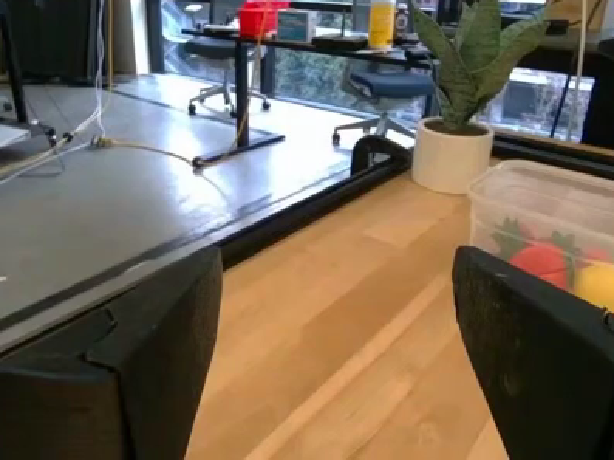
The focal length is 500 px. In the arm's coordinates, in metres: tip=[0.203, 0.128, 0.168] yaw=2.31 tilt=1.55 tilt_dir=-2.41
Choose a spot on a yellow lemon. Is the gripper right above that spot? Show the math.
Yellow lemon: at (605, 287)
Spot straight below the gripper: below the picture
Offset right in the picture ≈ 0.220 m
Offset up in the picture ≈ 0.212 m
Picture right, in the arm's axes = (cos(yaw), sin(yaw)) = (cos(2.31), sin(2.31)) = (-0.674, 0.739)
Picture up, in the arm's axes = (-sin(yaw), cos(yaw)) = (-0.739, -0.674)
Move = offset right × picture right + offset up × picture up = 0.220 × (-0.674, 0.739) + 0.212 × (-0.739, -0.674) = (-0.305, 0.020) m
Goal = tip + move = (0.203, 0.128) + (-0.305, 0.020) = (-0.102, 0.148) m
Distance to move = √((-0.305)² + 0.020²) = 0.306 m
Lined up (within 0.02 m)? 0.306 ≥ 0.02, so no
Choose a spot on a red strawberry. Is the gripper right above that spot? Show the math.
Red strawberry: at (543, 260)
Spot straight below the gripper: below the picture
Offset right in the picture ≈ 0.188 m
Offset up in the picture ≈ 0.244 m
Picture right, in the arm's axes = (cos(yaw), sin(yaw)) = (cos(2.31), sin(2.31)) = (-0.674, 0.739)
Picture up, in the arm's axes = (-sin(yaw), cos(yaw)) = (-0.739, -0.674)
Move = offset right × picture right + offset up × picture up = 0.188 × (-0.674, 0.739) + 0.244 × (-0.739, -0.674) = (-0.307, -0.026) m
Goal = tip + move = (0.203, 0.128) + (-0.307, -0.026) = (-0.104, 0.102) m
Distance to move = √((-0.307)² + (-0.026)²) = 0.308 m
Lined up (within 0.02 m)? 0.308 ≥ 0.02, so no
